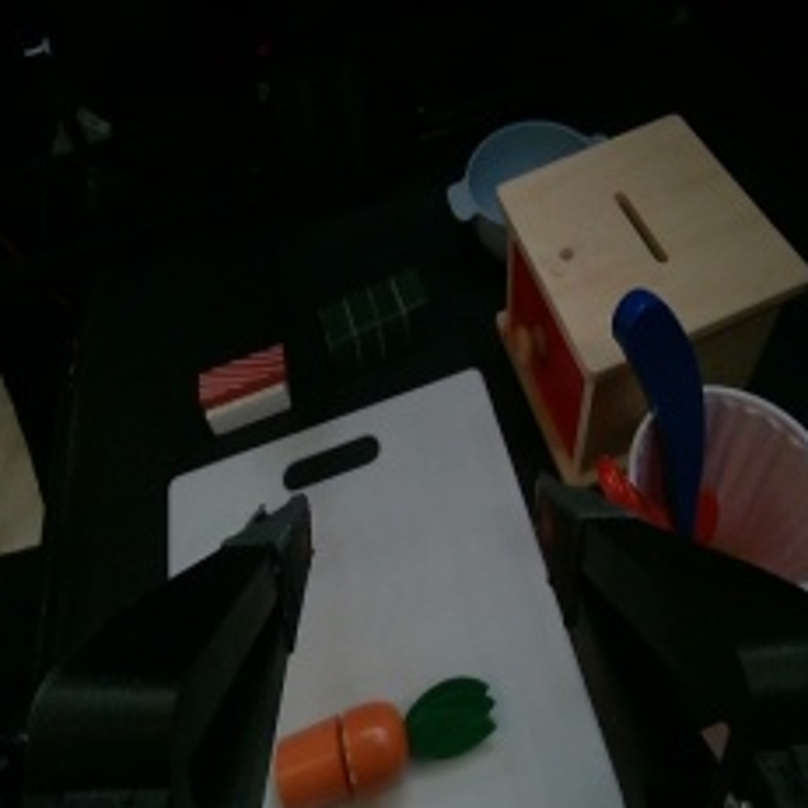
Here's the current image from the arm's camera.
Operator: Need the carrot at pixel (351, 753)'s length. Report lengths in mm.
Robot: Approximately 133 mm.
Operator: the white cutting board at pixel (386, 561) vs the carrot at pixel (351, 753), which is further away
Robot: The white cutting board, I'd say.
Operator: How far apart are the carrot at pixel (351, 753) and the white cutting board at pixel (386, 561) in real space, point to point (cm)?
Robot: My estimate is 11.8 cm.
